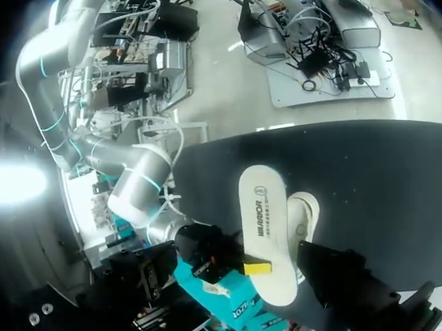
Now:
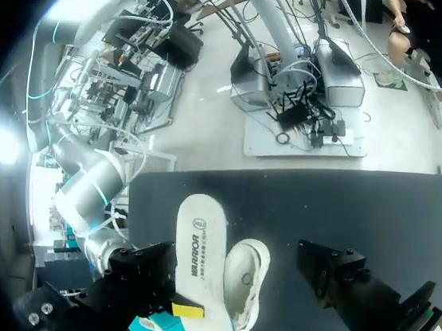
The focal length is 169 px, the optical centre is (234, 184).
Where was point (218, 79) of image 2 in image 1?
[227, 39]
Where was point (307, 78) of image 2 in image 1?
[319, 23]
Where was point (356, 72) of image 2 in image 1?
[367, 13]
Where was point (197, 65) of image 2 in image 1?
[199, 32]
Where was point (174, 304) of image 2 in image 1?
[245, 264]
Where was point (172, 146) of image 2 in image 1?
[199, 114]
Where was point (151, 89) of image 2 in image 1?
[161, 68]
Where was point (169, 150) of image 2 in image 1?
[197, 118]
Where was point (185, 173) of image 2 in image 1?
[225, 141]
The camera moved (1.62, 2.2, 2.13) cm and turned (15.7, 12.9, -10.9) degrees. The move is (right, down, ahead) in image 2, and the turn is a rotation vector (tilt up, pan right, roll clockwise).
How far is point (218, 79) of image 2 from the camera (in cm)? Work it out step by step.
In image 1: (227, 39)
Lens distortion: too large to triangulate
Depth ≈ 137.1 cm
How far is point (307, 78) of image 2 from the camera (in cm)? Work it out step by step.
In image 1: (319, 23)
Lens distortion: too large to triangulate
Depth ≈ 74.1 cm
